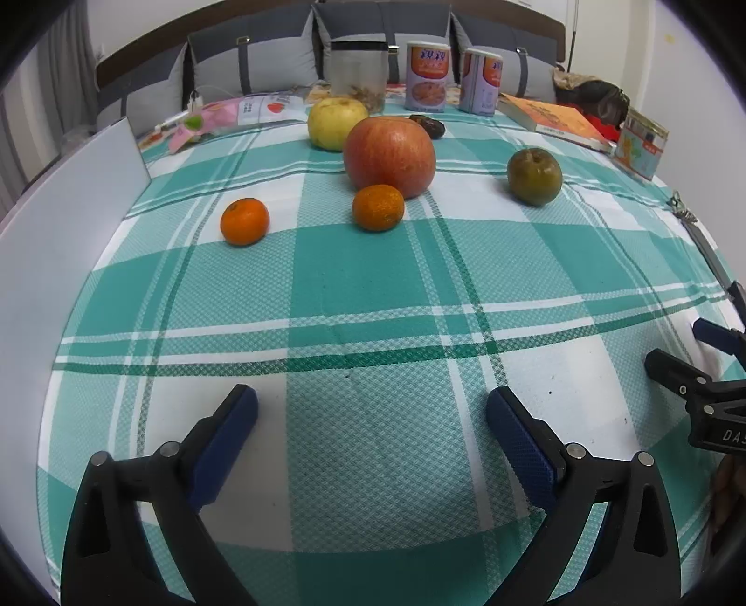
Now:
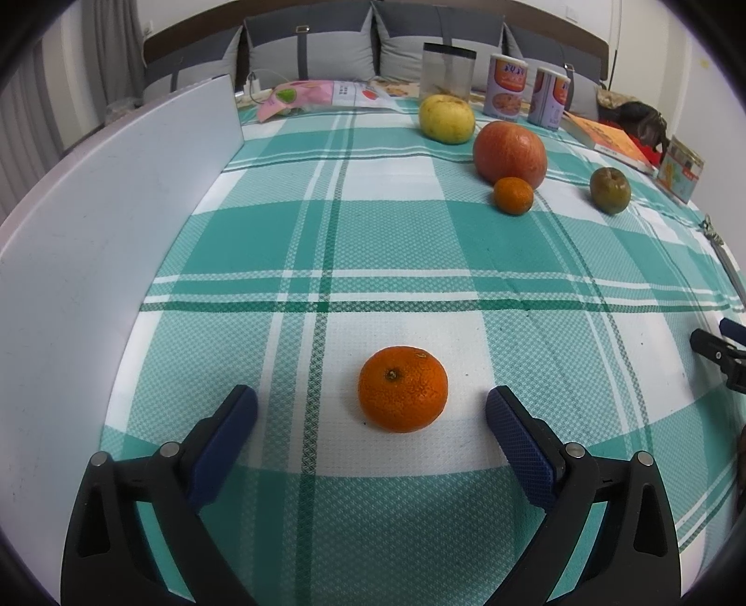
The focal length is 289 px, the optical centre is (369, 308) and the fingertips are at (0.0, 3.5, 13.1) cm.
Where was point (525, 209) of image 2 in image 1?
[391, 222]
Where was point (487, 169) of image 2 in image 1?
[355, 179]
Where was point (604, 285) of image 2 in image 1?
[498, 312]
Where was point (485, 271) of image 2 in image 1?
[308, 318]
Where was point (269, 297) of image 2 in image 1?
[120, 360]
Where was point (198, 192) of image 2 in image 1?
[99, 246]
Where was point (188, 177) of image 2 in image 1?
[85, 236]
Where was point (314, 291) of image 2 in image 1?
[149, 354]
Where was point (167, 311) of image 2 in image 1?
[65, 371]
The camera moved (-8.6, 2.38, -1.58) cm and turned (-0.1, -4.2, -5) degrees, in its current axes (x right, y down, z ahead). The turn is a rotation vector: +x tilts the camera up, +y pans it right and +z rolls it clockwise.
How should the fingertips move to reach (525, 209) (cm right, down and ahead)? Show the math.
In image 1: (391, 222)
Lens distortion: too large to triangulate
Estimated depth ~ 18.3 cm
Right of the camera ~ 11.6 cm
Down from the camera ~ -7.4 cm
Offset = (right, down, depth) - fingertips = (11.6, -7.4, 18.3) - (0.0, 3.5, 13.1) = (11.6, -10.9, 5.2) cm
Would the fingertips close on that exact spot? no
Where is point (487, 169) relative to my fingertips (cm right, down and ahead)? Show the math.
In image 1: (355, 179)
Lens distortion: too large to triangulate
Estimated depth ~ 20.7 cm
Right of the camera ~ 9.9 cm
Down from the camera ~ -11.6 cm
Offset = (right, down, depth) - fingertips = (9.9, -11.6, 20.7) - (0.0, 3.5, 13.1) = (9.9, -15.1, 7.6) cm
Would the fingertips close on that exact spot? no
